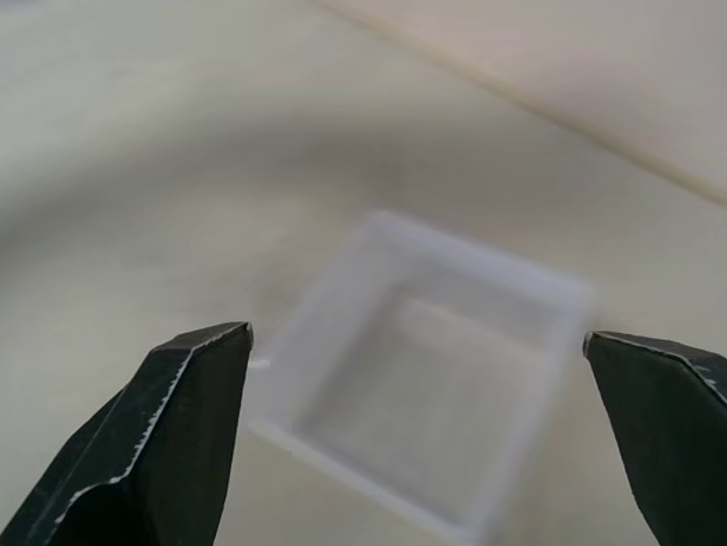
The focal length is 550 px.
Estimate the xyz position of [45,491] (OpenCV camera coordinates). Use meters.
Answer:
(-0.034, 0.023, 0.058)

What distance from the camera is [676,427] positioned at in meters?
0.07

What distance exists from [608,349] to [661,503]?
0.03m

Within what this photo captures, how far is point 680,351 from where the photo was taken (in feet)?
0.26

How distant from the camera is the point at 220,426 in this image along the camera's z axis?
3.32 inches

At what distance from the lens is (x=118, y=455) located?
6.0cm

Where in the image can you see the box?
(423, 392)

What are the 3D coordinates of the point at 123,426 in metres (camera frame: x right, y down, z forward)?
(-0.028, 0.018, 0.063)

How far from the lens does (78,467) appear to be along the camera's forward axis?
60mm

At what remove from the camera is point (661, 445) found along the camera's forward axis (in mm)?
78

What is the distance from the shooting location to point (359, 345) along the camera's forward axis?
26.8 cm

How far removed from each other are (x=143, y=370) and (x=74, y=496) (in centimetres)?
1.9

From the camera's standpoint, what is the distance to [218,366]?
0.09 metres
